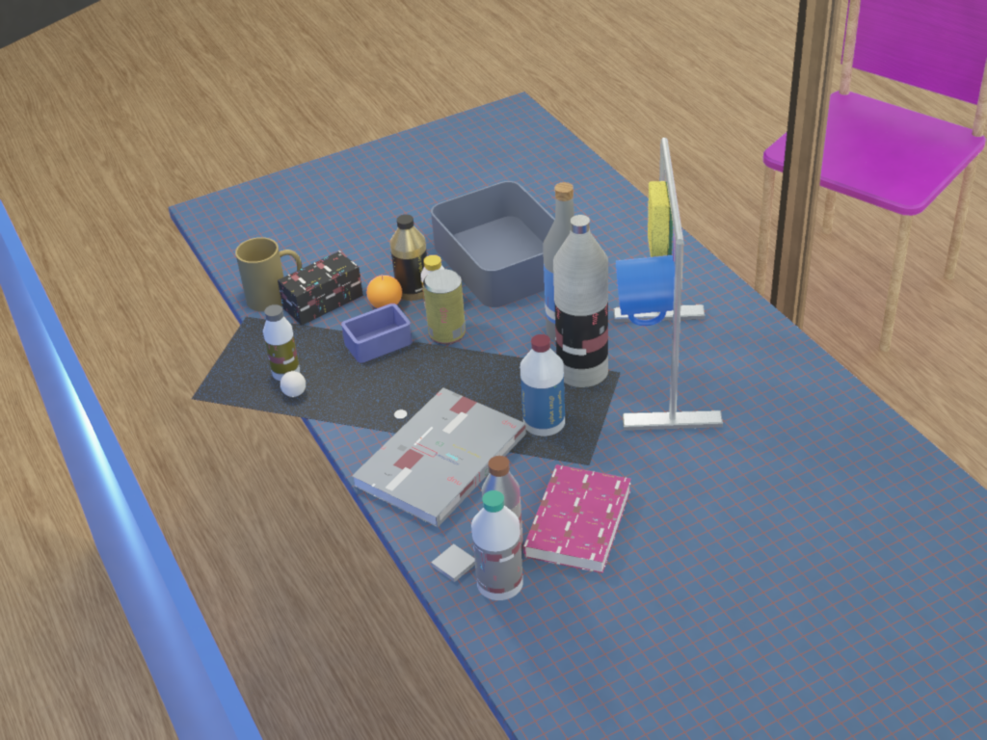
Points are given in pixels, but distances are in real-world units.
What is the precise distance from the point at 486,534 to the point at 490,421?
36.1cm

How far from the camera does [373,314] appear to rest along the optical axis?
8.020 feet

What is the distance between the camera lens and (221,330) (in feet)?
12.619

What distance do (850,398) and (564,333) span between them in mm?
484

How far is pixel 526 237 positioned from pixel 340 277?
0.388 m

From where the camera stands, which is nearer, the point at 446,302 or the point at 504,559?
the point at 504,559

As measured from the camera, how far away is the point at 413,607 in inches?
120.74

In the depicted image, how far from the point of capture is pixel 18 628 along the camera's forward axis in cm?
308.3

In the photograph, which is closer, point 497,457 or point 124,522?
point 124,522

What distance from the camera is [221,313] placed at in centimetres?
390.5

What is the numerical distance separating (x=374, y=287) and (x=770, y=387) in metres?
0.723

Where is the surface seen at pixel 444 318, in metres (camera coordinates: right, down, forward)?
(-0.084, -0.089, 2.389)

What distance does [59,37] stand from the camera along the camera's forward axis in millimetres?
5250

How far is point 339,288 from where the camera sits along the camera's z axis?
8.220 feet

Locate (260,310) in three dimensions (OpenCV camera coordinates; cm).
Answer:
(-42.7, -10.9, 253.2)

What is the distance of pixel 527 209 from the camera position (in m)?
2.654

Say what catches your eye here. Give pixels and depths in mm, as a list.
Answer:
- bottle (543,388): 2176 mm
